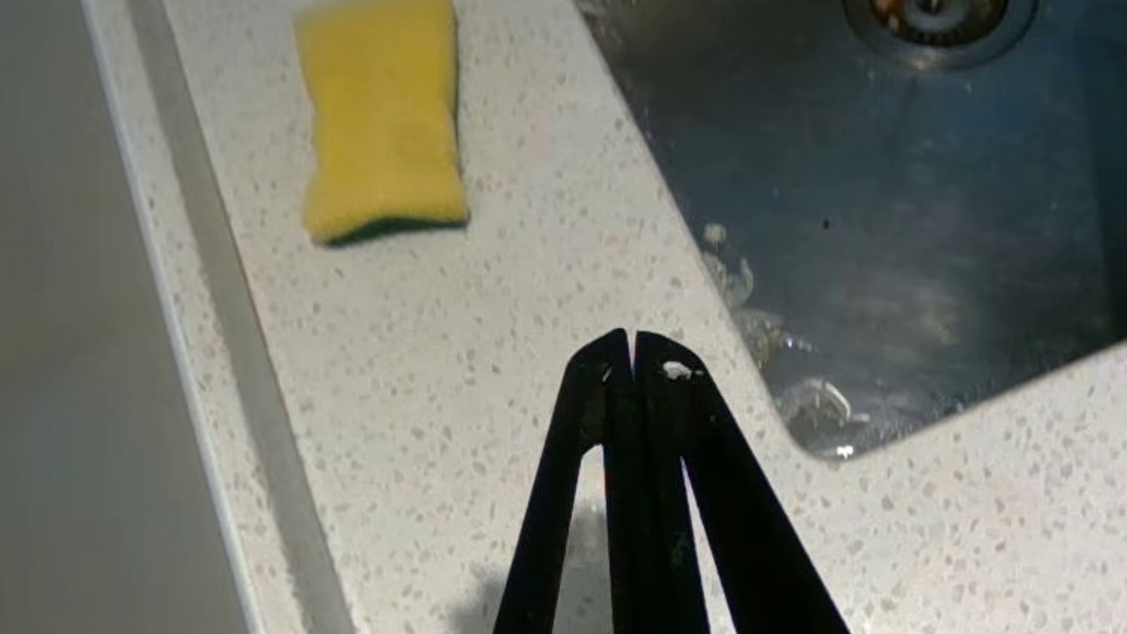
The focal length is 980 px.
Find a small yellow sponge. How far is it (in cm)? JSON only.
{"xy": [376, 39], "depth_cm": 35.4}
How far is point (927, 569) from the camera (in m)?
0.298
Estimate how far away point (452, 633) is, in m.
0.312
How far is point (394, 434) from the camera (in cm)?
33.3
